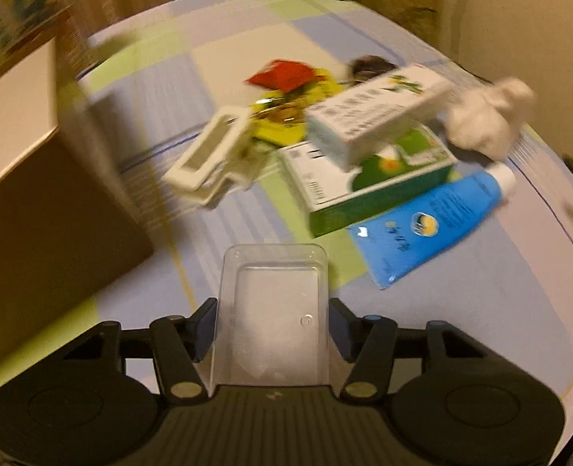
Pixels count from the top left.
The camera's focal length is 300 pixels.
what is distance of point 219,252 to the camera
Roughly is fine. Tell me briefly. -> That's 190 millimetres.
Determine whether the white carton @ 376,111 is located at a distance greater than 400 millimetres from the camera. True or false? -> false
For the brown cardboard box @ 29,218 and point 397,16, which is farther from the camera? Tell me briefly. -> That's point 397,16.
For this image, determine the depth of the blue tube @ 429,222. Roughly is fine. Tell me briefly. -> Looks like 183 millimetres.
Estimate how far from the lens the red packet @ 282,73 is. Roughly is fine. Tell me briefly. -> Its depth is about 241 millimetres.
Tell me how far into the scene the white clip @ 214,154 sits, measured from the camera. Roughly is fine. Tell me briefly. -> About 197 millimetres from the camera.
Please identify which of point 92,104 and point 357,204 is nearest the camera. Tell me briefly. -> Pretty sure it's point 357,204.
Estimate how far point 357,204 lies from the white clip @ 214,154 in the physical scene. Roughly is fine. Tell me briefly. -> Close to 102 millimetres.
